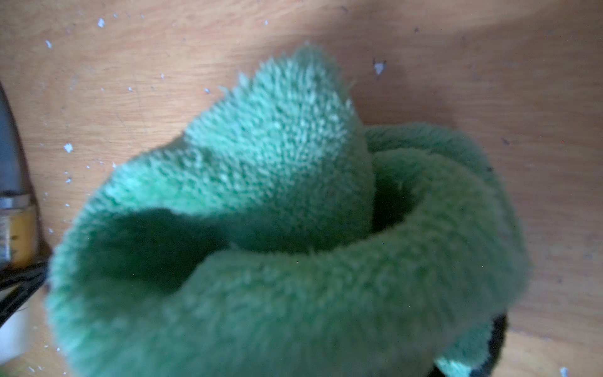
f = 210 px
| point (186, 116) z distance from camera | 111 mm. |
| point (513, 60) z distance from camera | 68 mm. |
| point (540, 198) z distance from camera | 74 mm. |
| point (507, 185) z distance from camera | 76 mm. |
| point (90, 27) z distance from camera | 116 mm. |
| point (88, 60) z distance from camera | 122 mm. |
